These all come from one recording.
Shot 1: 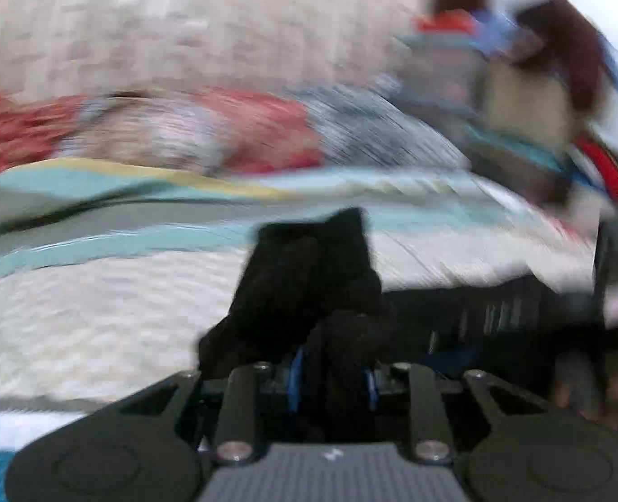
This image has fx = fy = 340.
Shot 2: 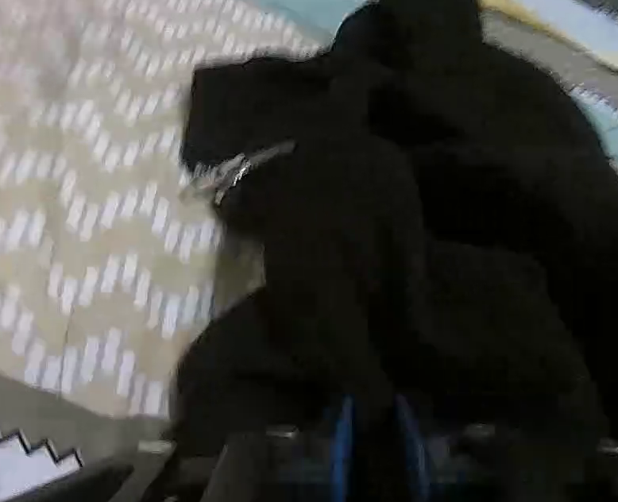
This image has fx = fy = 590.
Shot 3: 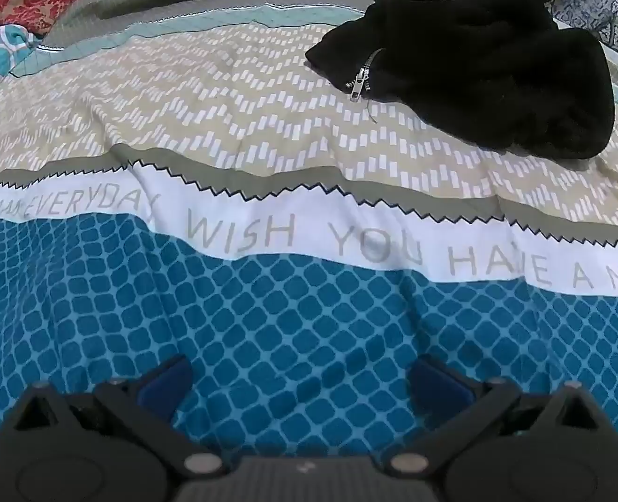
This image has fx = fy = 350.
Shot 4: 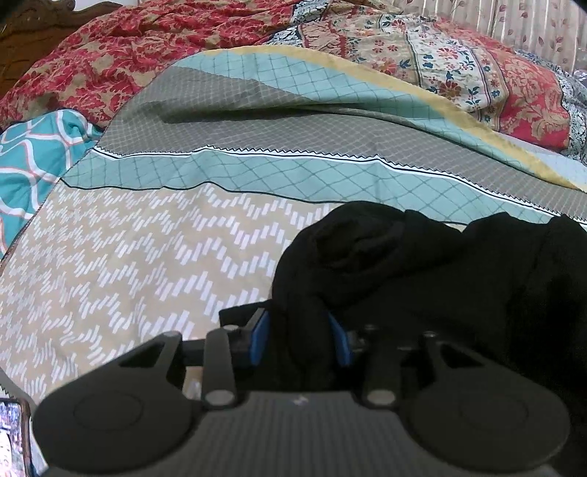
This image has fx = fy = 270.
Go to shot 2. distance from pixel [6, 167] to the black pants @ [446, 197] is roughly 15.7 cm
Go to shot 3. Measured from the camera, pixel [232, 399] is 12.0 cm away.
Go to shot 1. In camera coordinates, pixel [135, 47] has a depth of 94.4 cm.
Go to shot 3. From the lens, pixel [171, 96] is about 23.9 cm away.
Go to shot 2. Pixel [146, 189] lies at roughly 22.6 cm from the camera.
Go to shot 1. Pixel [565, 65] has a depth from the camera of 59.8 cm.
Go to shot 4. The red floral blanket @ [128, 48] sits 38.6 cm from the camera.
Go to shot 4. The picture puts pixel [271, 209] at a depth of 23.8 cm.
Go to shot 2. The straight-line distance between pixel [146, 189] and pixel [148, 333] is 6.4 cm.
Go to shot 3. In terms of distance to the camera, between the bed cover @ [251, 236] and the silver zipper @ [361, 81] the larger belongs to the silver zipper.
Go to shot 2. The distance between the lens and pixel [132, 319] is 19.1 cm.
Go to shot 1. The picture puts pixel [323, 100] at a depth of 85.3 cm.
